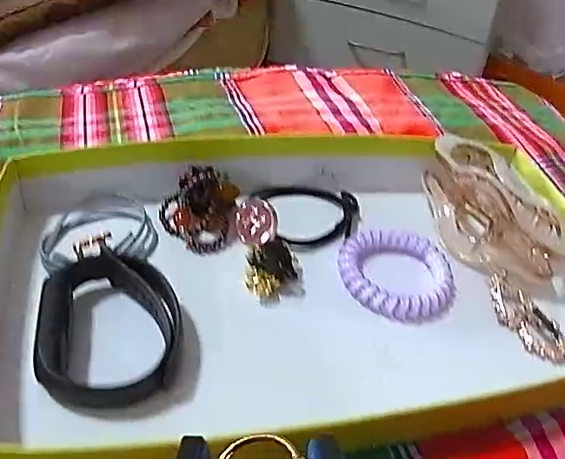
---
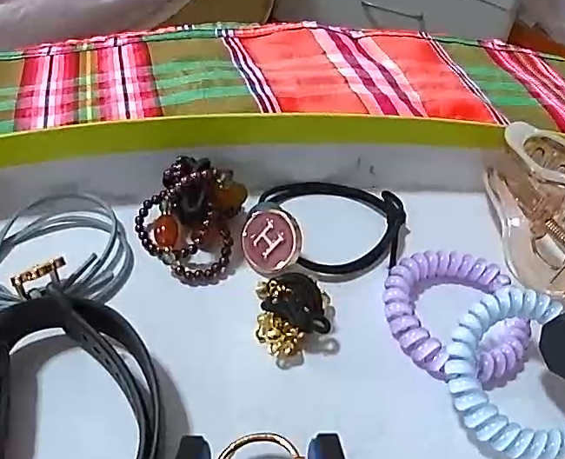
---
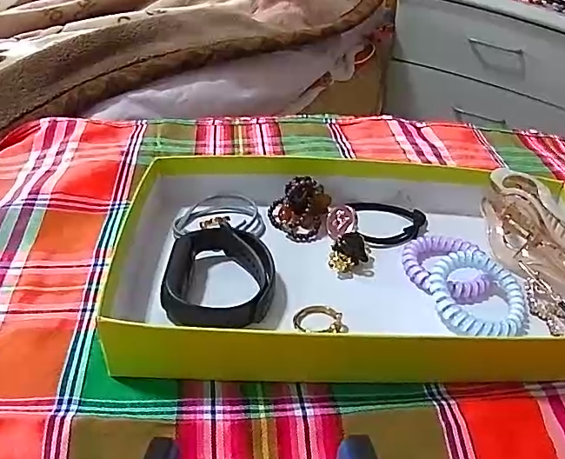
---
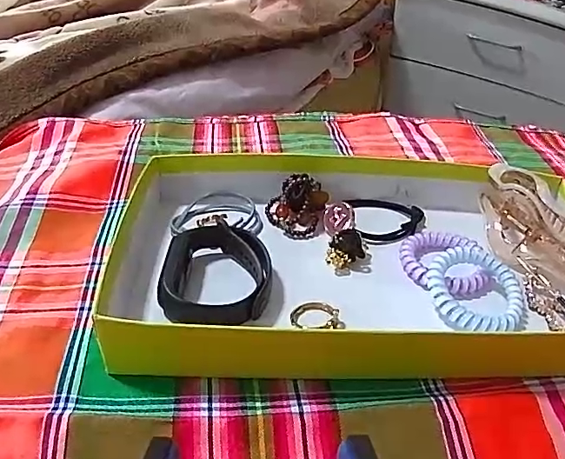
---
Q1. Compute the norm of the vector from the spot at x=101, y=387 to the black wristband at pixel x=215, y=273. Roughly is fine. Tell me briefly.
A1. Close to 9cm.

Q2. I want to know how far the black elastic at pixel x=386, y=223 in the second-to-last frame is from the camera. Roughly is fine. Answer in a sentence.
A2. Its depth is about 33cm.

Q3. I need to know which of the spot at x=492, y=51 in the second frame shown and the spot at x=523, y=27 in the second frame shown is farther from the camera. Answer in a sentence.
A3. The more distant is the spot at x=523, y=27 in the second frame shown.

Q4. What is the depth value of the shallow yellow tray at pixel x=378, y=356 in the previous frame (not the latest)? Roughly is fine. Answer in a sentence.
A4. Its depth is about 21cm.

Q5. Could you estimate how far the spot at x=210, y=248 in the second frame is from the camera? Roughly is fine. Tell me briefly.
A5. Roughly 17cm from the viewpoint.

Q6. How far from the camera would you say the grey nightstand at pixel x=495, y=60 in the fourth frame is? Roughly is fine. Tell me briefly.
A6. Close to 89cm.

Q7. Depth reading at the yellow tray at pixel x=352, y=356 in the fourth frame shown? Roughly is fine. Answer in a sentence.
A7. It's roughly 21cm from the lens.

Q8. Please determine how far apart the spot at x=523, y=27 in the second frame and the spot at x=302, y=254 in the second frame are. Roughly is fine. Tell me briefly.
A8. approx 102cm

